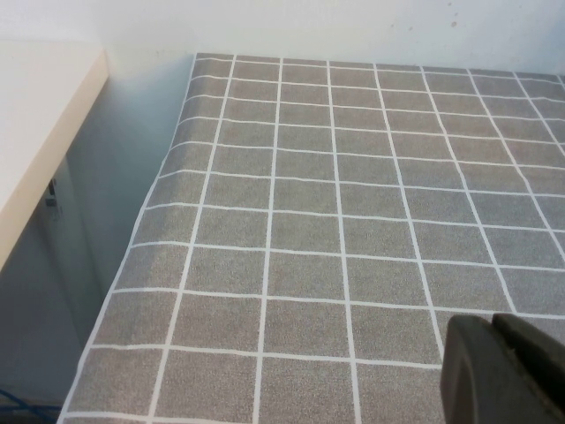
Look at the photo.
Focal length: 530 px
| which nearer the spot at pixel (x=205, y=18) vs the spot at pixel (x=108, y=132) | The spot at pixel (x=205, y=18). |
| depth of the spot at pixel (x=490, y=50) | 0.583 m. |
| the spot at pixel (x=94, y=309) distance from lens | 0.791 m. |
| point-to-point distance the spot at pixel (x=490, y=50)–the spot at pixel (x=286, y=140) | 0.281 m. |
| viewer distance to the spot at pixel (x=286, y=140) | 0.456 m. |
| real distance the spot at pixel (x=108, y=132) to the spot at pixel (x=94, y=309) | 0.285 m. |
